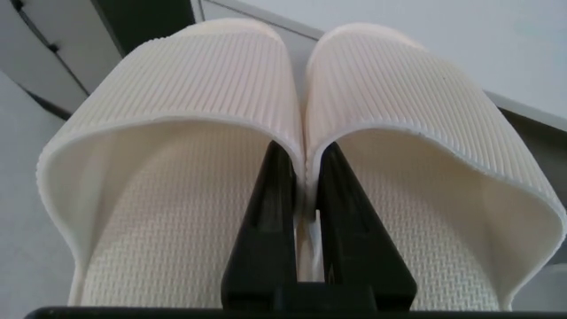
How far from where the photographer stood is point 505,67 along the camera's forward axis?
298 mm

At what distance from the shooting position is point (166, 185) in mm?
165

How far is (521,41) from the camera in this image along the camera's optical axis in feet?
1.067

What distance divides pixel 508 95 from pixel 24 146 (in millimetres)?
1624

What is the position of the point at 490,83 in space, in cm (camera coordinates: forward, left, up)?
(28.4, -20.5, 7.3)

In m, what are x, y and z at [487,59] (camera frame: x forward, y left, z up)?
(0.303, -0.217, 0.104)

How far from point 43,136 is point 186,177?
1454 millimetres

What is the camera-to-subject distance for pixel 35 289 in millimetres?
967

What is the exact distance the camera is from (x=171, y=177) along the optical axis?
0.542 ft

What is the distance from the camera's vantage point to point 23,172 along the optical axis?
116.7cm

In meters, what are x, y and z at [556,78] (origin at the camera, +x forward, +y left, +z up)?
(0.292, -0.279, 0.081)

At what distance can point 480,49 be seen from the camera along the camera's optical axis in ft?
1.028

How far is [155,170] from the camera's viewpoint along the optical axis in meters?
0.164

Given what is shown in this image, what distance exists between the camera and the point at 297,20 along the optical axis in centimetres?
33.0
